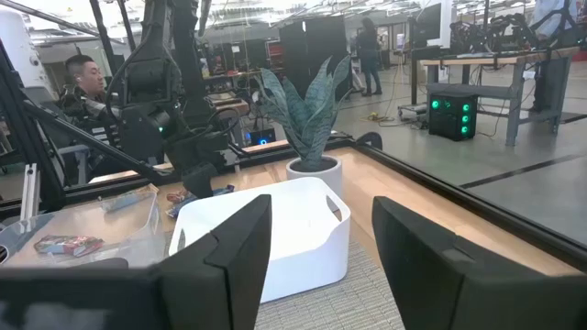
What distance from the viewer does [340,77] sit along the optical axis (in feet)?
1.439

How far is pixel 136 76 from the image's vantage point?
46.3 centimetres

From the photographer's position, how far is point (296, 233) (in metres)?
0.440

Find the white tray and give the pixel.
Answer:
(274, 228)

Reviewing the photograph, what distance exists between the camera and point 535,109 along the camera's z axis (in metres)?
3.432

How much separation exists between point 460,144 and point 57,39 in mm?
4498

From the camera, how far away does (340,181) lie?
50.2 centimetres

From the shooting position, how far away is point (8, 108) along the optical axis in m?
0.601

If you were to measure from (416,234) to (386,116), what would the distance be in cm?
449.4

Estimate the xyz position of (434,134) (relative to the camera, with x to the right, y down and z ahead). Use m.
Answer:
(1.799, -0.385, 3.761)

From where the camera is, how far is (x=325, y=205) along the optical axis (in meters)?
0.411

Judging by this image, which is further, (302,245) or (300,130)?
(300,130)

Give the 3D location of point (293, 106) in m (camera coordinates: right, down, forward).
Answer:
(0.001, -0.093, 0.480)

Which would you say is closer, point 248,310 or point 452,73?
point 248,310

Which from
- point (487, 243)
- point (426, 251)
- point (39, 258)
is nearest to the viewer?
point (426, 251)

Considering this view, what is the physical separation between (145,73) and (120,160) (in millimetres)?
348

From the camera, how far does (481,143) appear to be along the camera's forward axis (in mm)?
3290

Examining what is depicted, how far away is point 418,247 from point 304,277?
0.273m

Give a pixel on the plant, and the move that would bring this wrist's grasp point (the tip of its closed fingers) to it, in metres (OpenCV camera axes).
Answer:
(307, 109), offset (0.013, -0.108, 0.376)
